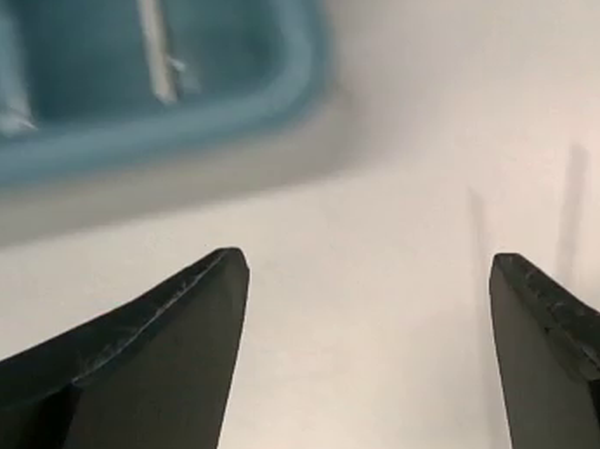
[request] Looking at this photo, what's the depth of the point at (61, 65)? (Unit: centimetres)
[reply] 32.6 centimetres
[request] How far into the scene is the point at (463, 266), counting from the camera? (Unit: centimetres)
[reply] 33.2 centimetres
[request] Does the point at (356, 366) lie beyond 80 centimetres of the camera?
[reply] nope
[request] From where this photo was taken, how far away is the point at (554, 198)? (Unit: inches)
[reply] 12.8 inches
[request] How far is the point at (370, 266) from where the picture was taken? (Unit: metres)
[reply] 0.337 metres
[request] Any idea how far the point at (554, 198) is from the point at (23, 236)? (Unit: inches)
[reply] 10.3 inches
